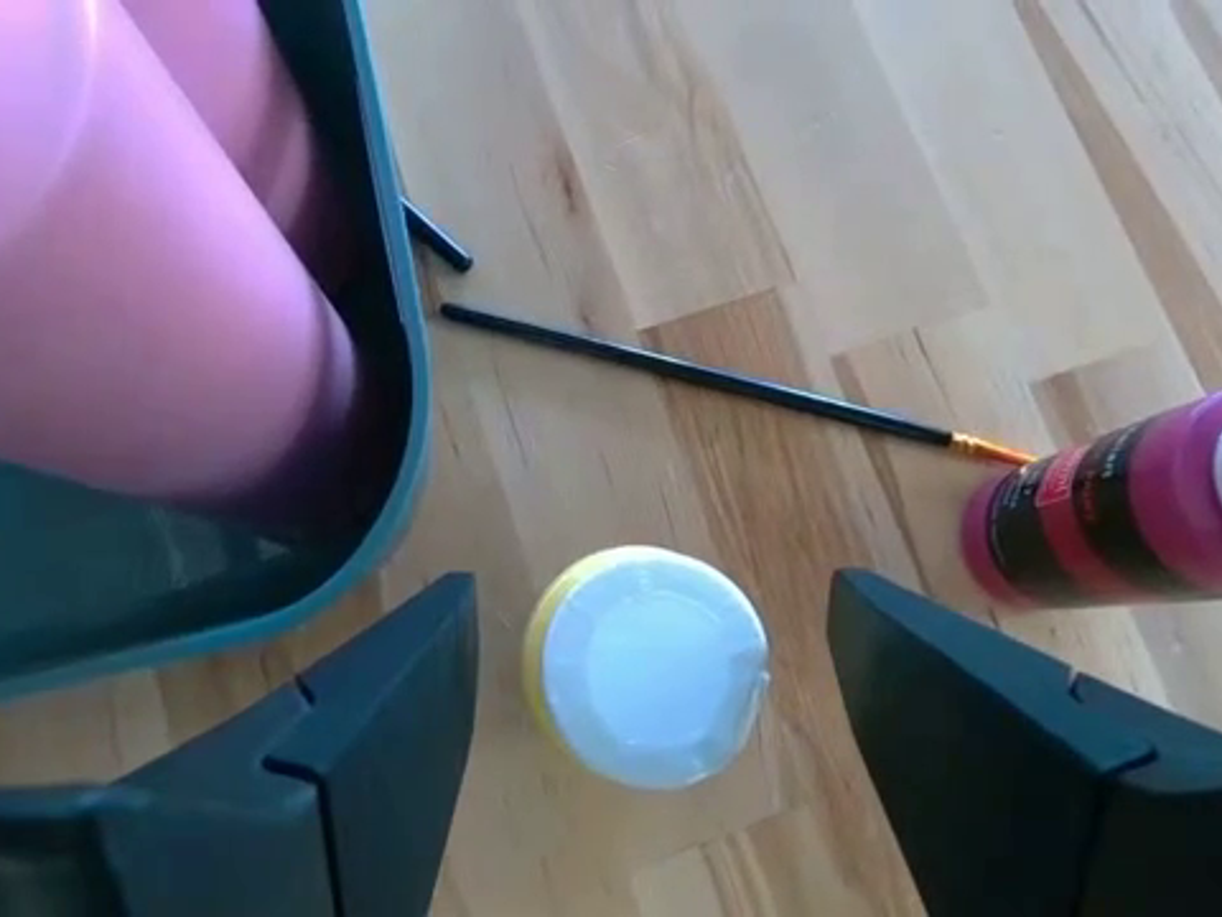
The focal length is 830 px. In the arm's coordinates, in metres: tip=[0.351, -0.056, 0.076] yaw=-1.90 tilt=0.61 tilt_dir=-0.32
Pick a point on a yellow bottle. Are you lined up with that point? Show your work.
Yellow bottle: pixel (650, 666)
Where the gripper would land if lowered vertically: (672, 599)
Error right in the picture ≈ -0.004 m
Error up in the picture ≈ -0.009 m
Picture right, in the arm's axes = (cos(yaw), sin(yaw)) = (cos(-1.90), sin(-1.90)) = (-0.323, -0.946)
Picture up, in the arm's axes = (-sin(yaw), cos(yaw)) = (0.946, -0.323)
Move = error right * picture right + error up * picture up = -0.004 * (-0.323, -0.946) + (-0.009) * (0.946, -0.323) = (-0.007, 0.007) m
New position = tip + move = (0.351, -0.056) + (-0.007, 0.007) = (0.344, -0.049) m
Length of the move = sqrt((-0.007)^2 + 0.007^2) = 0.010 m
Lined up (within 0.02 m)? 0.010 < 0.02, so yes
